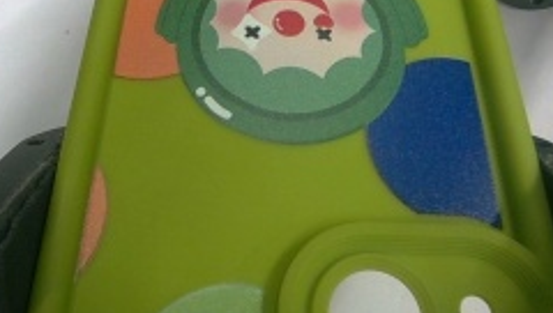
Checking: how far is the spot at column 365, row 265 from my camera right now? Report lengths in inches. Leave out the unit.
2.6
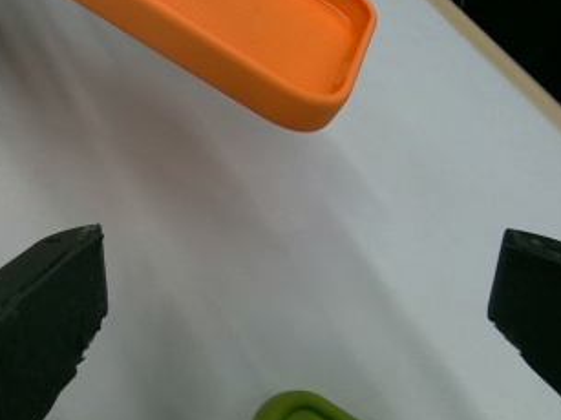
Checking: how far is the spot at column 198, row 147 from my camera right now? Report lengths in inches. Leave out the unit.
7.2
